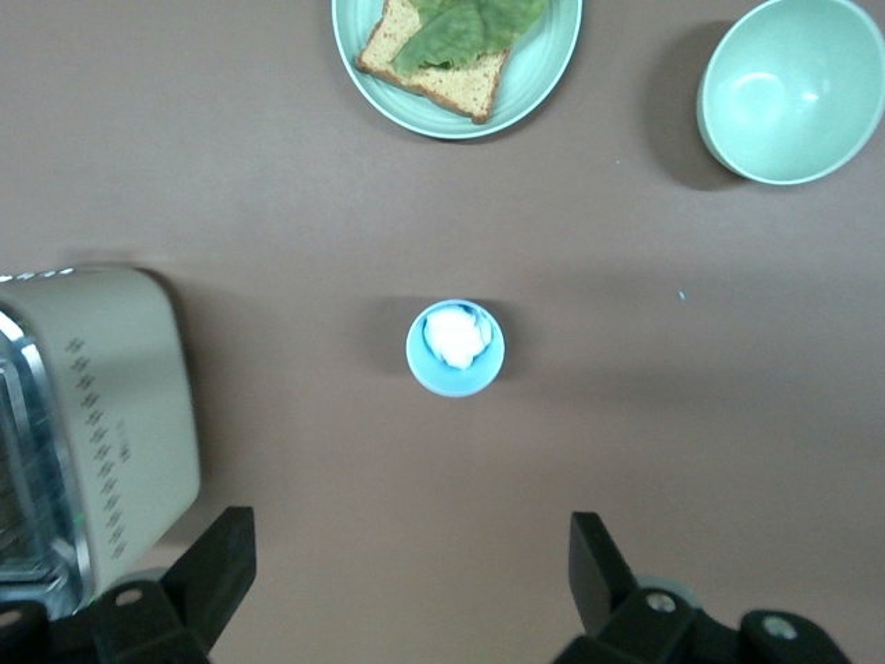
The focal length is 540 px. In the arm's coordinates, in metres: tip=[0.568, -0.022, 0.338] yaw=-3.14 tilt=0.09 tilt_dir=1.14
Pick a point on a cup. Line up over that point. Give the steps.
Cup: at (457, 349)
Where the gripper would land: (448, 348)
Offset right in the image ~ 0.007 m
Offset up in the image ~ -0.001 m
Image right, in the arm's axes = (cos(yaw), sin(yaw)) = (cos(-3.14), sin(-3.14)) = (-1.000, -0.002)
Image up, in the arm's axes = (-sin(yaw), cos(yaw)) = (0.002, -1.000)
Move = offset right * image right + offset up * image up = 0.007 * (-1.000, -0.002) + (-0.001) * (0.002, -1.000) = (-0.007, 0.001) m
Target = tip + move = (0.568, -0.022) + (-0.007, 0.001) = (0.561, -0.021) m
Distance to move = sqrt((-0.007)**2 + 0.001**2) = 0.007 m
Lined up already (within 0.02 m)? 0.007 < 0.02, so yes
